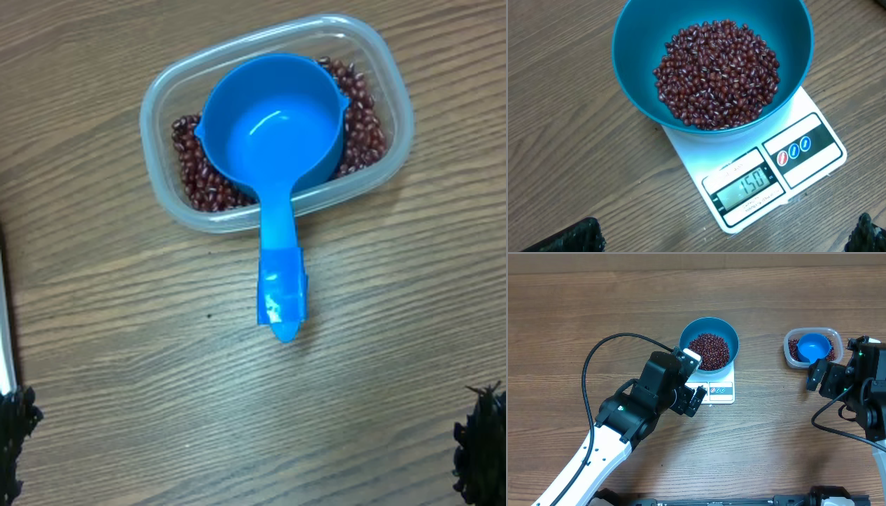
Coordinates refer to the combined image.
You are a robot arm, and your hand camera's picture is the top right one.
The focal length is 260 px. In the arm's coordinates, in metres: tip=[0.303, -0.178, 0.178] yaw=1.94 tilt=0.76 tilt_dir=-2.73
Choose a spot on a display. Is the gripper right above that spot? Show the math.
Display: pixel (746, 188)
Where the gripper would land: (736, 226)
Gap right in the image ~ 0.010 m
Gap up in the image ~ 0.036 m
Image right, in the arm's axes = (cos(yaw), sin(yaw)) = (cos(1.94), sin(1.94)) = (-0.361, 0.933)
Image up, in the arm's axes = (-sin(yaw), cos(yaw)) = (-0.933, -0.361)
Move = gap right * image right + gap up * image up = 0.010 * (-0.361, 0.933) + 0.036 * (-0.933, -0.361) = (-0.037, -0.004) m
Goal = tip + move = (0.303, -0.178) + (-0.037, -0.004) = (0.266, -0.182) m
Length of the move = sqrt((-0.037)**2 + (-0.004)**2) = 0.037 m
Lined up (within 0.02 m)? 0.037 >= 0.02, so no
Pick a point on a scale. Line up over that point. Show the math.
Scale: pixel (810, 163)
Where the gripper would land: (736, 226)
Gap right in the image ~ 0.076 m
Gap up in the image ~ 0.061 m
Image right, in the arm's axes = (cos(yaw), sin(yaw)) = (cos(1.94), sin(1.94)) = (-0.361, 0.933)
Image up, in the arm's axes = (-sin(yaw), cos(yaw)) = (-0.933, -0.361)
Move = gap right * image right + gap up * image up = 0.076 * (-0.361, 0.933) + 0.061 * (-0.933, -0.361) = (-0.084, 0.049) m
Goal = tip + move = (0.303, -0.178) + (-0.084, 0.049) = (0.219, -0.129) m
Length of the move = sqrt((-0.084)**2 + 0.049**2) = 0.097 m
Lined up before the move (within 0.02 m)? 0.097 >= 0.02, so no
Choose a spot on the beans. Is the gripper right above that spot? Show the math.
Beans: pixel (717, 72)
Where the gripper would land: (736, 226)
Gap right in the image ~ -0.018 m
Gap up in the image ~ 0.142 m
Image right, in the arm's axes = (cos(yaw), sin(yaw)) = (cos(1.94), sin(1.94)) = (-0.361, 0.933)
Image up, in the arm's axes = (-sin(yaw), cos(yaw)) = (-0.933, -0.361)
Move = gap right * image right + gap up * image up = -0.018 * (-0.361, 0.933) + 0.142 * (-0.933, -0.361) = (-0.126, -0.068) m
Goal = tip + move = (0.303, -0.178) + (-0.126, -0.068) = (0.177, -0.246) m
Length of the move = sqrt((-0.126)**2 + (-0.068)**2) = 0.143 m
Lined up (within 0.02 m)? 0.143 >= 0.02, so no
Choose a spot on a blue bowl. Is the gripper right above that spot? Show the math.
Blue bowl: pixel (633, 51)
Where the gripper would land: (736, 226)
Gap right in the image ~ -0.094 m
Gap up in the image ~ 0.153 m
Image right, in the arm's axes = (cos(yaw), sin(yaw)) = (cos(1.94), sin(1.94)) = (-0.361, 0.933)
Image up, in the arm's axes = (-sin(yaw), cos(yaw)) = (-0.933, -0.361)
Move = gap right * image right + gap up * image up = -0.094 * (-0.361, 0.933) + 0.153 * (-0.933, -0.361) = (-0.109, -0.143) m
Goal = tip + move = (0.303, -0.178) + (-0.109, -0.143) = (0.194, -0.321) m
Length of the move = sqrt((-0.109)**2 + (-0.143)**2) = 0.180 m
Lined up (within 0.02 m)? 0.180 >= 0.02, so no
